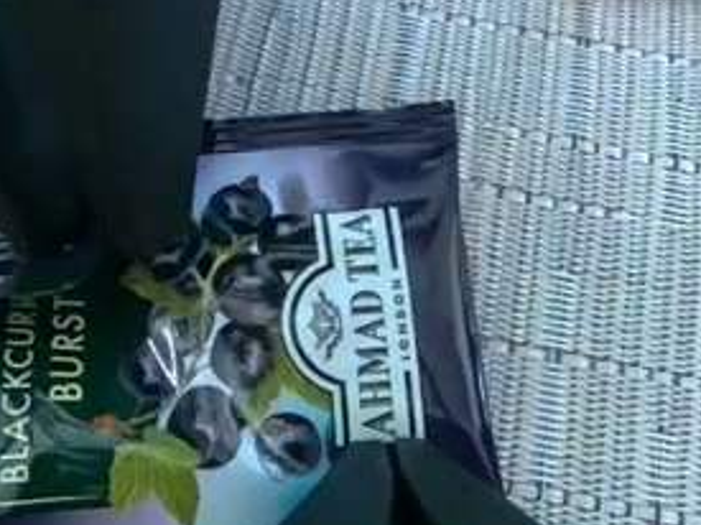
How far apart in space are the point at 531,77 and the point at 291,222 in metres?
0.043

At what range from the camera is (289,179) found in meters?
0.112

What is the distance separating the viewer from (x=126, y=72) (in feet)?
0.261

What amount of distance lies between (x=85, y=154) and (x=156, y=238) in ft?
0.042

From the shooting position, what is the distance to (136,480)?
0.095m

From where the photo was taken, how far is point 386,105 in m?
0.119

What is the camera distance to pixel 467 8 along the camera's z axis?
0.128m

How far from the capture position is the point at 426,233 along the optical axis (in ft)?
0.366

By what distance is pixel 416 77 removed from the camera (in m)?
0.122

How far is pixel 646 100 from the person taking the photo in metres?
0.126

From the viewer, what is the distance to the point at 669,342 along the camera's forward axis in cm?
11.2

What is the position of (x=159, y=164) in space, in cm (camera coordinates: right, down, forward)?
(-2.1, -1.1, 8.9)

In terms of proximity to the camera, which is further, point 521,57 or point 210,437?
point 521,57

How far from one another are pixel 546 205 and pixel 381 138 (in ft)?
0.081

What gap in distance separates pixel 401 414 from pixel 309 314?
0.017m

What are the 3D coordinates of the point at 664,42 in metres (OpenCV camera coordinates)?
(0.046, -0.033, 0.130)

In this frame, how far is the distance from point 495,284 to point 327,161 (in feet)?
0.091

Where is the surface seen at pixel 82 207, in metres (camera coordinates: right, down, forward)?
(-0.034, -0.007, 0.104)

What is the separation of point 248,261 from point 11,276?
0.030 metres

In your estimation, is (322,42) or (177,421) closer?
(177,421)

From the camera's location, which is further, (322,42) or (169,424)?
(322,42)
